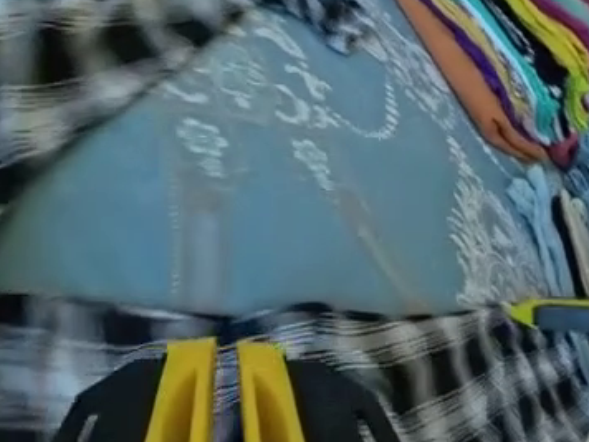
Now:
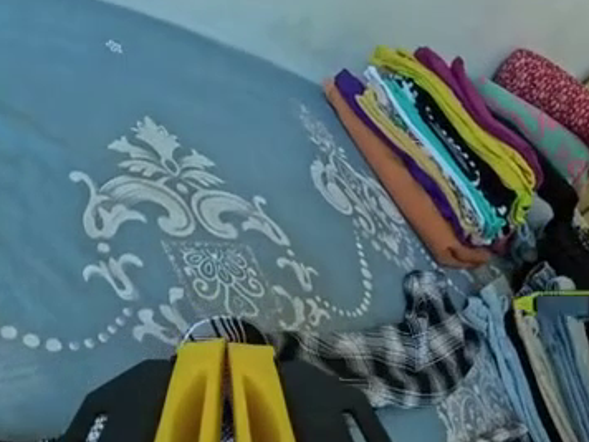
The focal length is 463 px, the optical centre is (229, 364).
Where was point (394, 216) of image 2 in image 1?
[438, 81]
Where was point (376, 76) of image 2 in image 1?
out of view
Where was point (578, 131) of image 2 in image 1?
out of view
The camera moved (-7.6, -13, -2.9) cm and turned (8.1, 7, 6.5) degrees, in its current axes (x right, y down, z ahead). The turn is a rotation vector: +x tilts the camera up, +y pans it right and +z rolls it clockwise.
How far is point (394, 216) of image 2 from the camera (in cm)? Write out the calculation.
Same point in image 1: (438, 81)
Lens distortion: too large to triangulate
Depth by eye ≈ 72.6 cm
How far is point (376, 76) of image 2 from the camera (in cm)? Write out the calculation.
Same point in image 1: out of view, so can't triangulate
Depth by eye ≈ 72.0 cm
